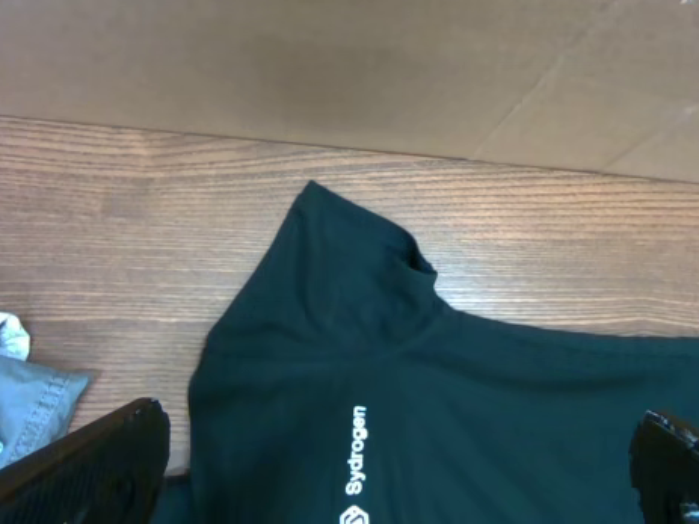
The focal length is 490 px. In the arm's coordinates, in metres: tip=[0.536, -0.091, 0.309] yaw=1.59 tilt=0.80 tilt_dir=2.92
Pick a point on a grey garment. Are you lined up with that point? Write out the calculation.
Grey garment: pixel (24, 394)
Spot straight below the gripper: (306, 417)
Gap right in the image: about -0.178 m
Gap up in the image: about 0.011 m
Image right, in the arm's axes = (cos(yaw), sin(yaw)) = (cos(1.59), sin(1.59)) = (-0.019, 1.000)
Image up, in the arm's axes = (-sin(yaw), cos(yaw)) = (-1.000, -0.019)
Move = gap right * image right + gap up * image up = -0.178 * (-0.019, 1.000) + 0.011 * (-1.000, -0.019) = (-0.008, -0.178) m
New position = tip + move = (0.536, -0.091) + (-0.008, -0.178) = (0.528, -0.269) m
Length of the move = sqrt((-0.008)^2 + (-0.178)^2) = 0.178 m
Lined up (within 0.02 m)? 0.178 >= 0.02, so no
